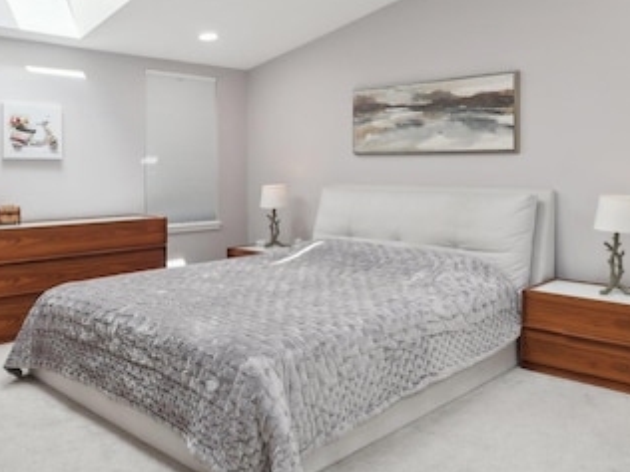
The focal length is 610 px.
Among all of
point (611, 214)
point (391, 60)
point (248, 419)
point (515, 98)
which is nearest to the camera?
point (248, 419)

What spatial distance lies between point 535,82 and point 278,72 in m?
2.59

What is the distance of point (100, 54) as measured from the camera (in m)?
5.04

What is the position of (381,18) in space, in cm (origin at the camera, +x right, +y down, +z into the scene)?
(53, -170, 461)

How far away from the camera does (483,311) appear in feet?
10.2

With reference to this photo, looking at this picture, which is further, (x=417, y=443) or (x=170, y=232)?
(x=170, y=232)

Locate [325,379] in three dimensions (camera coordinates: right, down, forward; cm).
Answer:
(5, 53, 233)

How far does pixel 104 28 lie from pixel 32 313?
87.0 inches

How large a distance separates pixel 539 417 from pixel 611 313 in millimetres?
688

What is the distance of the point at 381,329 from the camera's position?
260 centimetres

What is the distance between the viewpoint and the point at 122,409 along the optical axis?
284cm

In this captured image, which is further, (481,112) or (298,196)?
(298,196)

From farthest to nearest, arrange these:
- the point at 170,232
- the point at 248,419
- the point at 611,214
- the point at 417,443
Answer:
the point at 170,232, the point at 611,214, the point at 417,443, the point at 248,419

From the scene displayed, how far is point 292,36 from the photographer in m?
5.06

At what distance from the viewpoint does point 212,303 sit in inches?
118

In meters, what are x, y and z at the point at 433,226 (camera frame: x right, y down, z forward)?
(0.80, -0.07, 4.02)

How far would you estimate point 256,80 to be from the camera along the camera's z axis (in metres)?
5.83

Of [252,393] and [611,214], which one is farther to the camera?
[611,214]

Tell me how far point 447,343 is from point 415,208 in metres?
1.44

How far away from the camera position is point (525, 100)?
381 centimetres

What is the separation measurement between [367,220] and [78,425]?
2293mm

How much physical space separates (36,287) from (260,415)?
2.92m

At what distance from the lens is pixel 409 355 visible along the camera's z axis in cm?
269
